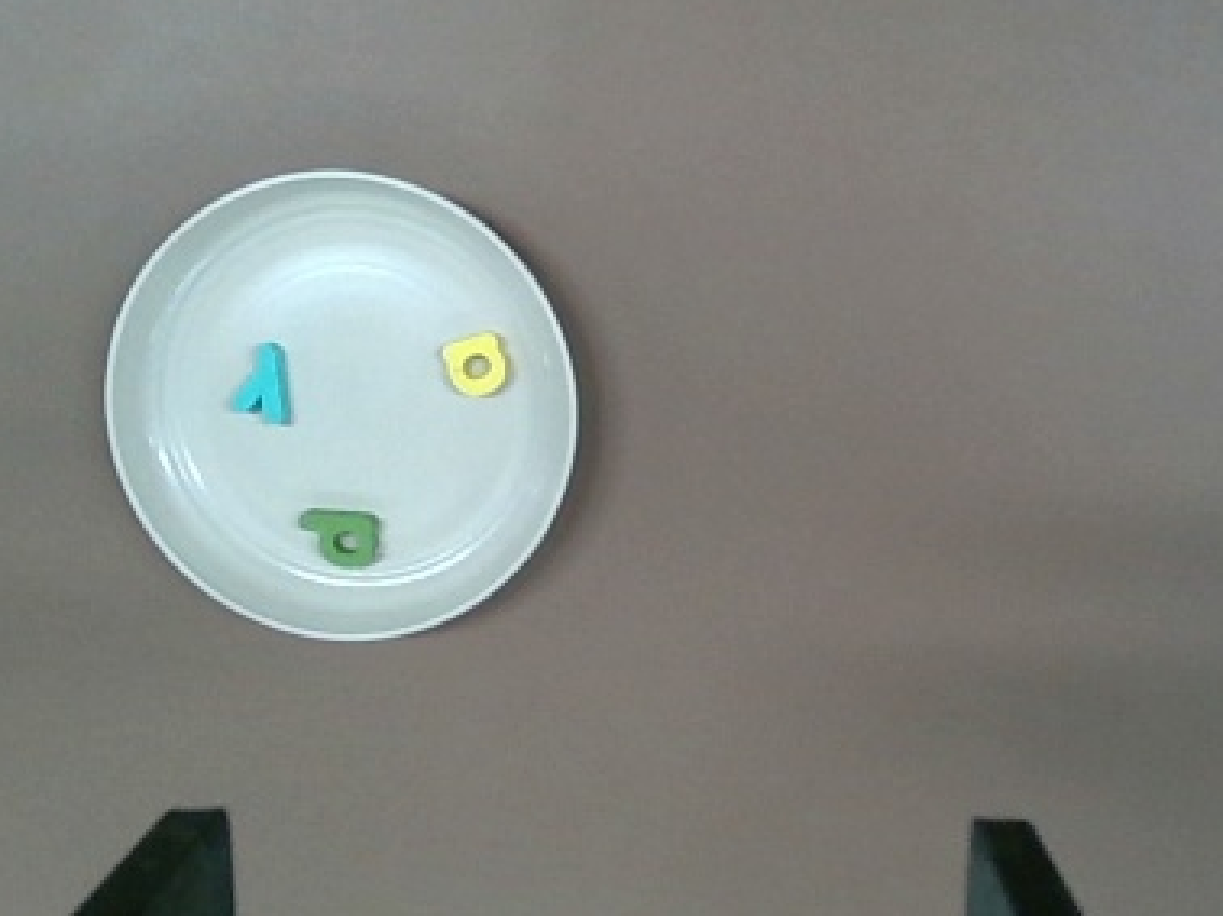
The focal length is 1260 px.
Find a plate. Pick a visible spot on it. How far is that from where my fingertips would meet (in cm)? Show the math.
Where the fingertips would meet: pixel (611, 846), depth ≈ 16.4 cm
Plate: pixel (338, 377), depth ≈ 53.9 cm
Ahead = object depth − fingertip depth = 53.9 − 16.4 = 37.5 cm
Right of the fingertips ≈ -14.2 cm
Down from the fingertips ≈ -6.5 cm
Straight-line distance = √(ahead² + right² + down²) = √(37.5² + (-14.2)² + (-6.5)²) = 40.6 cm
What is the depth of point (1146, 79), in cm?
51.7
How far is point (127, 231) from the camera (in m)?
0.536
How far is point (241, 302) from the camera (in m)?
0.533
